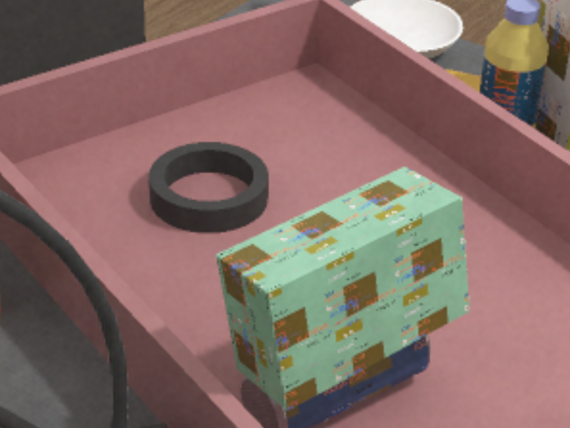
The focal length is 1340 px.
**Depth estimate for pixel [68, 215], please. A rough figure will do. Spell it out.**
one hundred thirteen centimetres

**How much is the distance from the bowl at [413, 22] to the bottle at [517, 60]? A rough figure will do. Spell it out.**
twenty-four centimetres

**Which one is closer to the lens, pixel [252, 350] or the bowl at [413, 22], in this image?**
pixel [252, 350]

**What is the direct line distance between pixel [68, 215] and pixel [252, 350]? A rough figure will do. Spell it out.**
thirty-one centimetres

